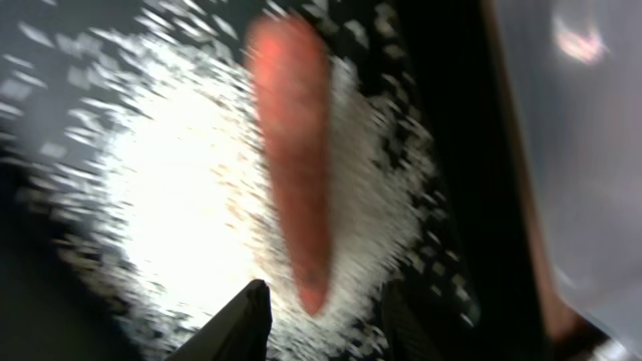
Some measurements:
1. how far to strafe and how far to raise or lower to aim at the carrot seen at (288, 61)
Measure in centimeters.
Left: 1.0 cm / up: 6.1 cm.
2. how far forward must the claw go to be level with the carrot seen at (288, 61)
Measure in centimeters.
About 4.0 cm.
